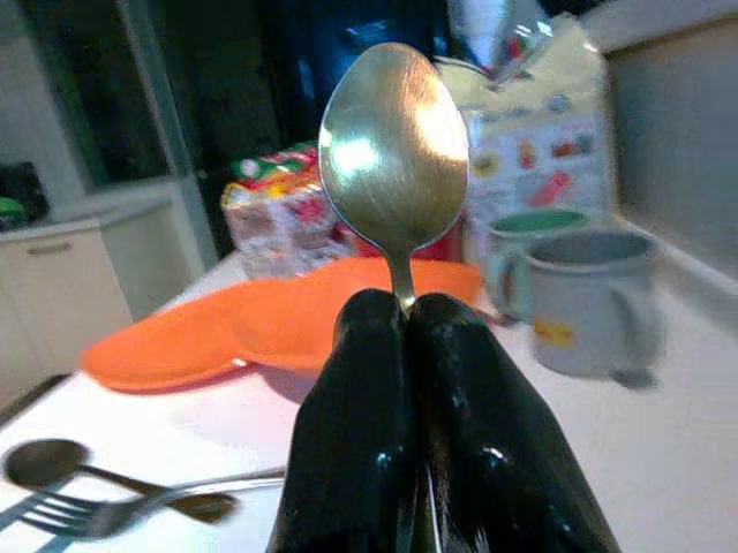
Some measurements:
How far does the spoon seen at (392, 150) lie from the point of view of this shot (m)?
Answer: 0.122
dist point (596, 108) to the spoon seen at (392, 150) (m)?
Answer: 0.399
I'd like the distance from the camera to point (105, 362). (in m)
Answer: 0.455
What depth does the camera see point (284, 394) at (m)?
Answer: 0.364
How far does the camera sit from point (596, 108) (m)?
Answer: 0.440
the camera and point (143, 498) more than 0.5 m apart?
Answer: no
